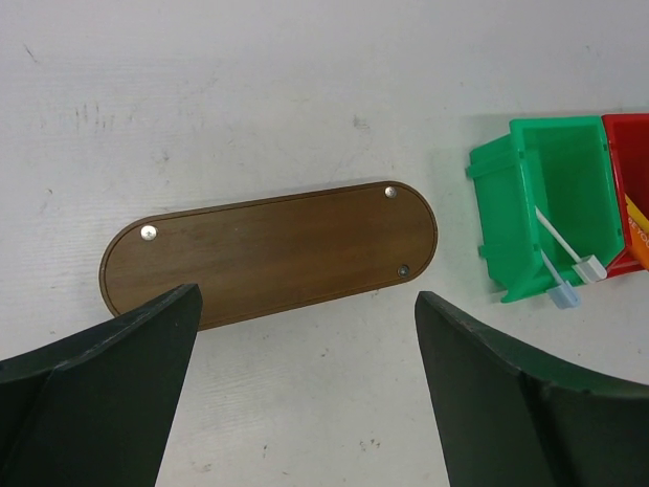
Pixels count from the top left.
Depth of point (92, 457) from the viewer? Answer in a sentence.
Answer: In camera coordinates, point (92, 457) has a depth of 8cm.
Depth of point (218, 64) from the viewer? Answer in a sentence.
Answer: In camera coordinates, point (218, 64) has a depth of 39cm.
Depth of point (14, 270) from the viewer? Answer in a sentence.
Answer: In camera coordinates, point (14, 270) has a depth of 32cm.
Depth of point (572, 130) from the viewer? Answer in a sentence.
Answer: In camera coordinates, point (572, 130) has a depth of 42cm.
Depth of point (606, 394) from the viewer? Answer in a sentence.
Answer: In camera coordinates, point (606, 394) has a depth of 6cm.
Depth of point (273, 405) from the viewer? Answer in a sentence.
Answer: In camera coordinates, point (273, 405) has a depth of 38cm.
